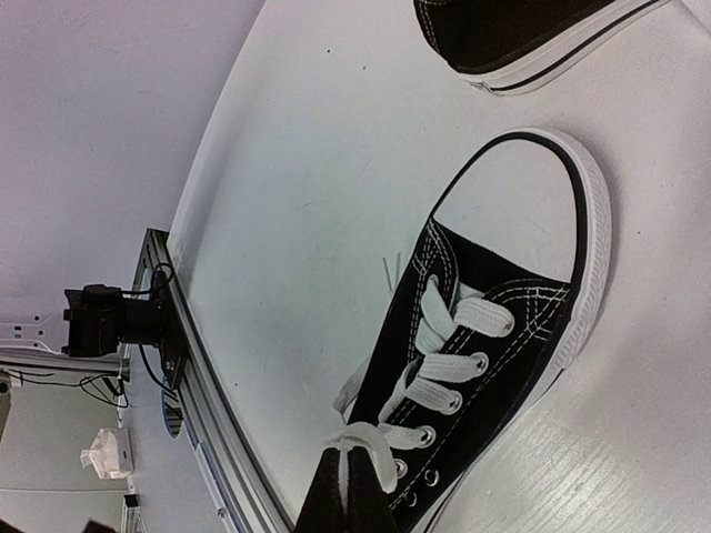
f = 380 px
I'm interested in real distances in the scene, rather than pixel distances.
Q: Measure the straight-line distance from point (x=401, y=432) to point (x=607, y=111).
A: Around 0.163 meters.
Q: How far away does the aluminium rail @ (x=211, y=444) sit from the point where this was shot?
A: Around 0.355 meters.
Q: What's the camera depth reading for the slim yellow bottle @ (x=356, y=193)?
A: I can't see the slim yellow bottle here.
